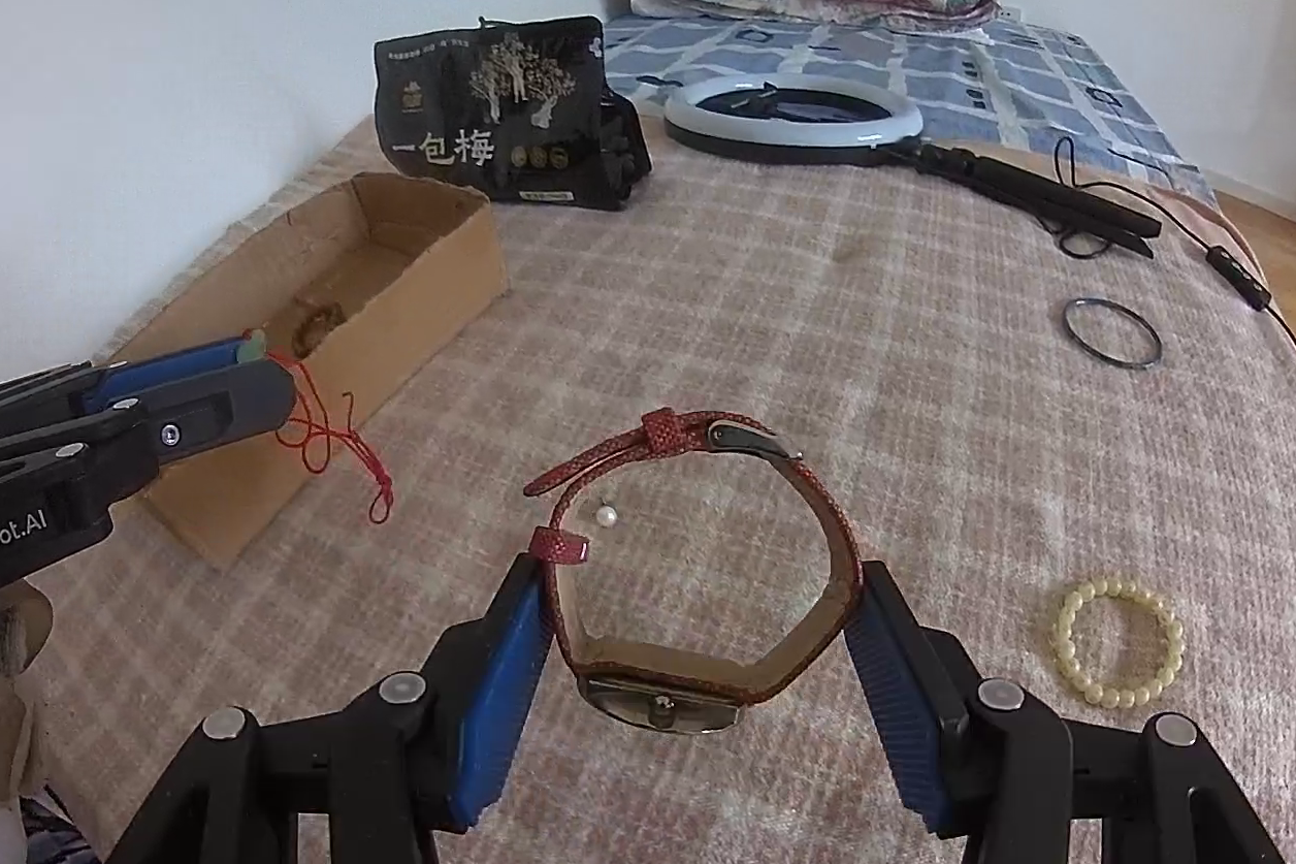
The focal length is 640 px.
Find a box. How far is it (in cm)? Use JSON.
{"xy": [381, 245], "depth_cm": 43.5}
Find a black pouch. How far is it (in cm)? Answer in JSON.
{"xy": [508, 110], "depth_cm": 43.8}
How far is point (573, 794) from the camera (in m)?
0.182
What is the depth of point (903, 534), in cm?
24.9
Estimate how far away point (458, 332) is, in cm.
36.3
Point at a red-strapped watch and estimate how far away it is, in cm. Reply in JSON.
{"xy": [656, 688], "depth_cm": 9.9}
